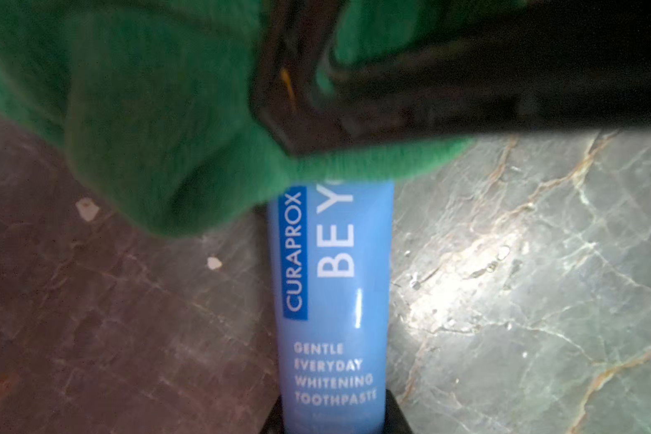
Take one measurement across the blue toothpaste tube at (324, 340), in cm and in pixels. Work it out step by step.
Real span ≈ 2.9 cm
Opposite edges: (277, 340), (387, 340)
Span in the image = 387 - 277 = 110 px
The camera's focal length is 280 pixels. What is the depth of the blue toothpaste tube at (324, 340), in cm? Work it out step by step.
Distance from the camera = focal length * real span / span in the image = 280 * 2.9 / 110 = 7.4 cm
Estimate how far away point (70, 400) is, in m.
0.098
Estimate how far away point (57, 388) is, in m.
0.098
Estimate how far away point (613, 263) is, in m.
0.093
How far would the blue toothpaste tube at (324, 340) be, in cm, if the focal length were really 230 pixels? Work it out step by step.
Distance from the camera = focal length * real span / span in the image = 230 * 2.9 / 110 = 6.1 cm
